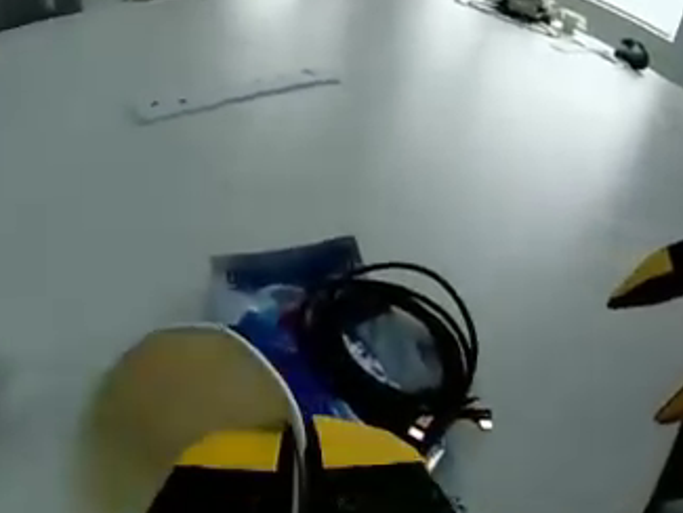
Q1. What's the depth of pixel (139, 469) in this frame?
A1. 0.110m

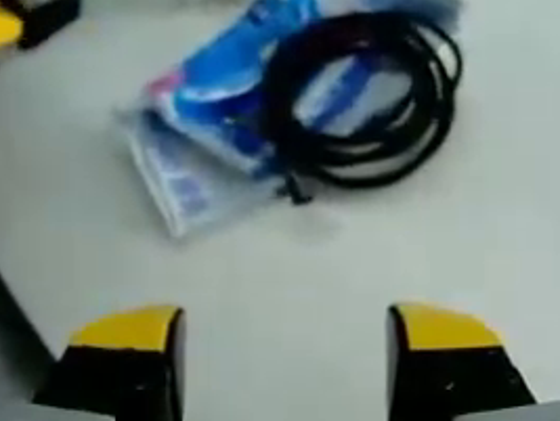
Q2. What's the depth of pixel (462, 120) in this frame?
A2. 0.210m

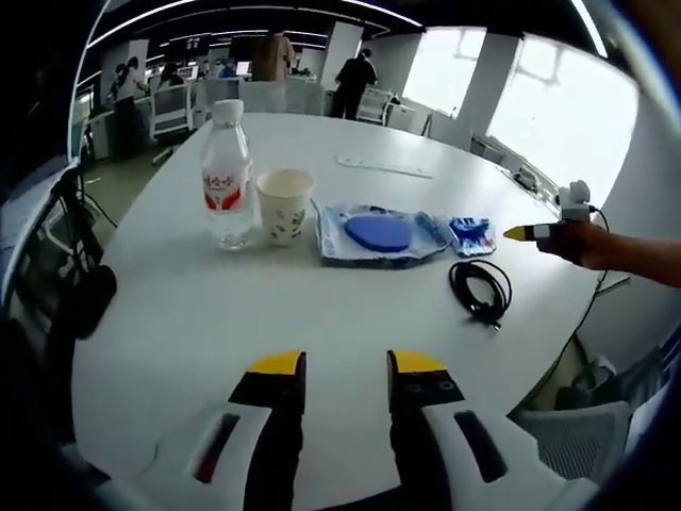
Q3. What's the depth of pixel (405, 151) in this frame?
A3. 0.728m

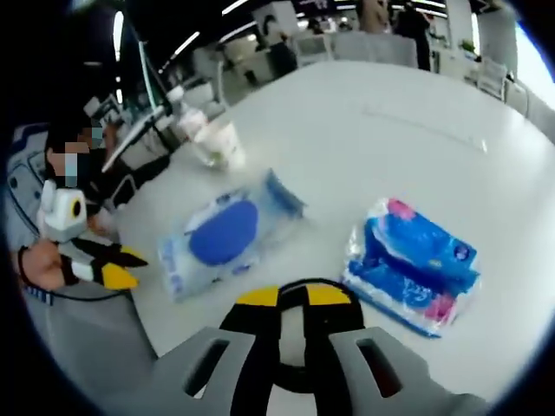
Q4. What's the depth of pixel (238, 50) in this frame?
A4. 2.984m

